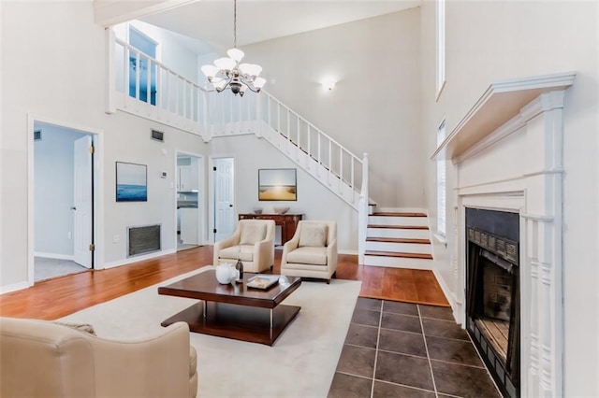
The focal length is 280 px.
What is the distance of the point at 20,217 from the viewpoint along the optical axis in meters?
3.73

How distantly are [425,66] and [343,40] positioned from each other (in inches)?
93.1

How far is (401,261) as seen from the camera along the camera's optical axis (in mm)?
4703

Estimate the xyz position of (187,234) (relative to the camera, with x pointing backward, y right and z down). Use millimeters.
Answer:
(-7355, -2942, 923)

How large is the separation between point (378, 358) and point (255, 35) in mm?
7539

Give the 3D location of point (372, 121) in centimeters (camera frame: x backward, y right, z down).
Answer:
(-663, 172, -183)

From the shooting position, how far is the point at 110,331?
2498mm

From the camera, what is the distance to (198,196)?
7094 mm

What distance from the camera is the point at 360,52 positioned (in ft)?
21.7

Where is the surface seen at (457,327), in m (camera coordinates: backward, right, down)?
(-2.57, 1.45, 1.18)

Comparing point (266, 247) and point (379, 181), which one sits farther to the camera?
point (379, 181)

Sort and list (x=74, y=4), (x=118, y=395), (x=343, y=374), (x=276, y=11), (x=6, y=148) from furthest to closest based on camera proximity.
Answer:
(x=276, y=11), (x=74, y=4), (x=6, y=148), (x=343, y=374), (x=118, y=395)

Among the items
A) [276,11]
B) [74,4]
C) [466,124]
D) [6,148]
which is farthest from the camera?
[276,11]

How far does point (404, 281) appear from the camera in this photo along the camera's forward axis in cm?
398

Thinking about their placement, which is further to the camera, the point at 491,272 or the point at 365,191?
the point at 365,191

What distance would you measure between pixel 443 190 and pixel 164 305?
12.4 ft

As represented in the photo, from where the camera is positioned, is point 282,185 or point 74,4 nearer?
point 74,4

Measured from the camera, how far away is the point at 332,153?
22.6ft

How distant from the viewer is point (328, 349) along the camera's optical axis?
2.22 metres

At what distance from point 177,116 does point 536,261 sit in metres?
6.70

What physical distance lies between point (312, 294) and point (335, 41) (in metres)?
6.09

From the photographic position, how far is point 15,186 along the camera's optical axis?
3684 mm

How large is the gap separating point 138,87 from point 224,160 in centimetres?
259
